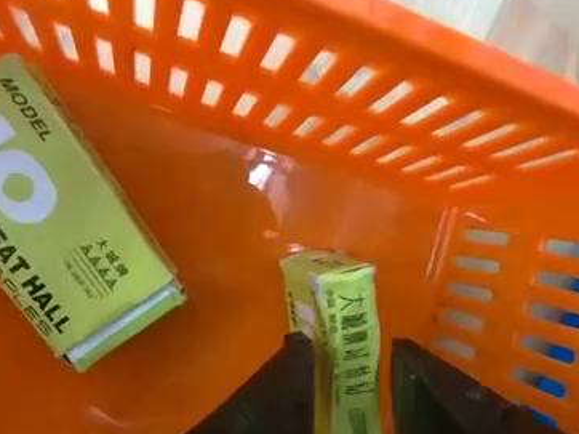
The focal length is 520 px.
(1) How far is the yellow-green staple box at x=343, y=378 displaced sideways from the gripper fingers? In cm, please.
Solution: 0.3cm to the left
